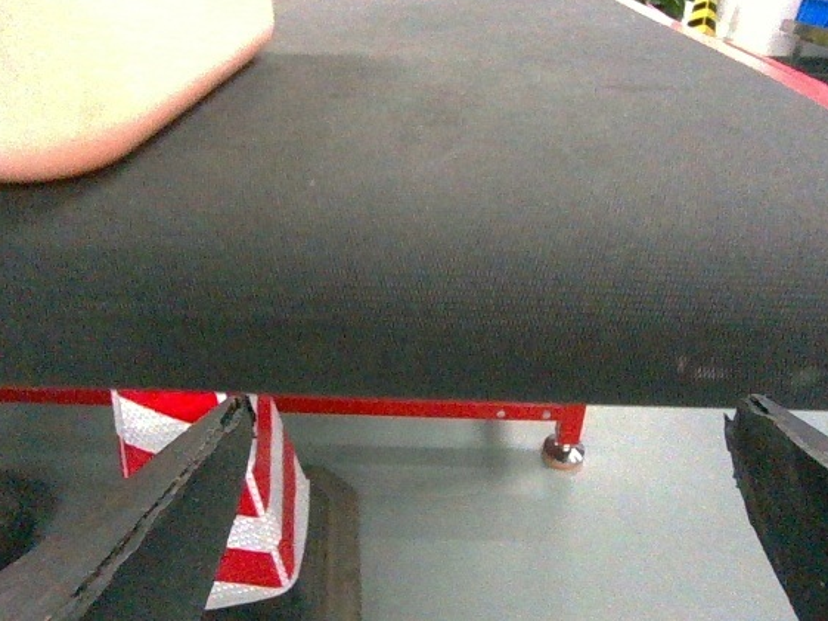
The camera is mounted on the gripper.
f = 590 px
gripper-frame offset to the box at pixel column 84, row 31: left 140 mm, then up 41 mm, then forward 155 mm
